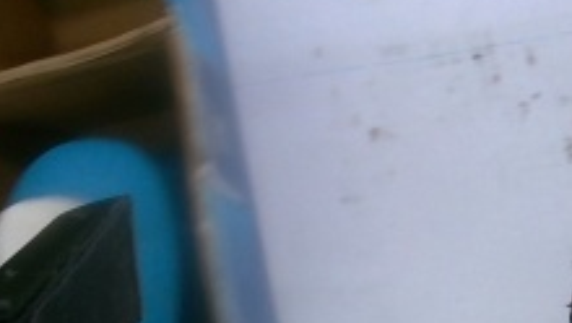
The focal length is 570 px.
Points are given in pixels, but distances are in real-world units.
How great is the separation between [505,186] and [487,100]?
0.171 feet

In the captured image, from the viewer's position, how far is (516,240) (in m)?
0.331

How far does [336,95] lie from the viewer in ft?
1.109

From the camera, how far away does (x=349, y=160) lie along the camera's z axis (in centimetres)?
33.6

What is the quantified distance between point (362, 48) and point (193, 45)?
0.163 meters

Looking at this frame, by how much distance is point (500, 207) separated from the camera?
0.332 metres

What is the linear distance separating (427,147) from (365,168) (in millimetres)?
39

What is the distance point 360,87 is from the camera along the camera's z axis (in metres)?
0.338

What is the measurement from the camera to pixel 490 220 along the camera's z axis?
33.2 centimetres

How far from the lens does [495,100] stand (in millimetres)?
335

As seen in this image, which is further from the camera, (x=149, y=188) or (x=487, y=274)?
(x=487, y=274)

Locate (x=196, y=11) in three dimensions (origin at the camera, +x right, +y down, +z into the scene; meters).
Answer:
(-0.036, -0.060, 0.232)

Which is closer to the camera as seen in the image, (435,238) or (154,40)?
(154,40)

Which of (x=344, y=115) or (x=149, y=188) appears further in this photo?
(x=344, y=115)

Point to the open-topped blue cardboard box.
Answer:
(222, 191)

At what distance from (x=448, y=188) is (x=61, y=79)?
22.7 cm

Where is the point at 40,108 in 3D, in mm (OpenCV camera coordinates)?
(-97, -21, 227)

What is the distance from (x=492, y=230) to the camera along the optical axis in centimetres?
33.2
